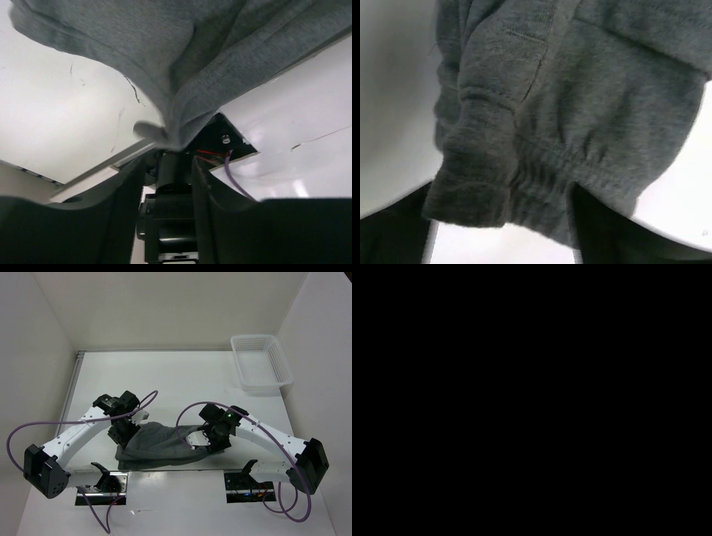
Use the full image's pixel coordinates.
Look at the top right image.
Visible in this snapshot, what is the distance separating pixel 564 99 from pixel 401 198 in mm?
92

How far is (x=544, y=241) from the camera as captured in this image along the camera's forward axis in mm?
347

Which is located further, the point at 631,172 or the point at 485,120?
the point at 631,172

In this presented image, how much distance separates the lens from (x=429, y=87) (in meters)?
0.21

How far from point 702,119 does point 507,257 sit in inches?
9.91

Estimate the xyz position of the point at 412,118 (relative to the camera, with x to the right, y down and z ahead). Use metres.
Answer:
(-0.090, -0.010, 0.222)

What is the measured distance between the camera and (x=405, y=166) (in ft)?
0.82

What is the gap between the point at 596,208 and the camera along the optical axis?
10.6cm

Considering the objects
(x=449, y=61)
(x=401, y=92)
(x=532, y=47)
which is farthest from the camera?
(x=401, y=92)

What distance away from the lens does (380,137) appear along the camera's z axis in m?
0.23

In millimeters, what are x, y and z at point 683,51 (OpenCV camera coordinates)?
(74, -40, 163)

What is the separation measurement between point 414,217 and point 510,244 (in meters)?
0.26

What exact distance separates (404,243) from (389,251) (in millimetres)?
12

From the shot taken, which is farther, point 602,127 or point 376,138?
point 376,138

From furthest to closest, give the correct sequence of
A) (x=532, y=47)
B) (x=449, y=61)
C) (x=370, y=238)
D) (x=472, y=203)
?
(x=449, y=61)
(x=532, y=47)
(x=472, y=203)
(x=370, y=238)

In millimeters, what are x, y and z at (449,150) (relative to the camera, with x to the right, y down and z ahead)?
(-30, 6, 106)

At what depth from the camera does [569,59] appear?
0.16m

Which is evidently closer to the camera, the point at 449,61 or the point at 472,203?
the point at 472,203

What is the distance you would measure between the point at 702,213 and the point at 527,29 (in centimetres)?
31.1

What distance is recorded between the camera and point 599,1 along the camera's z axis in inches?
6.27

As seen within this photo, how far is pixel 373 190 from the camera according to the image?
26.4 centimetres

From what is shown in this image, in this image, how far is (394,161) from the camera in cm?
24.6

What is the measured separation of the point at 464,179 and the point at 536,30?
6.8 cm
